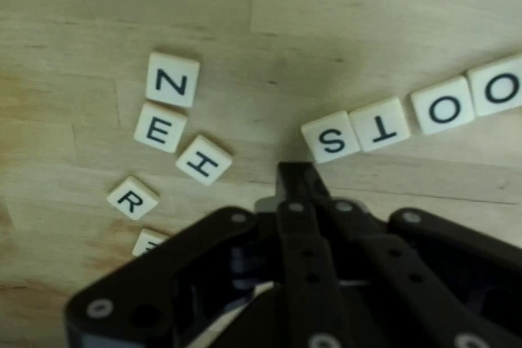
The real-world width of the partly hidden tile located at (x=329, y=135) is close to 18 mm.
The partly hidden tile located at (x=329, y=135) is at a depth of 164 mm.
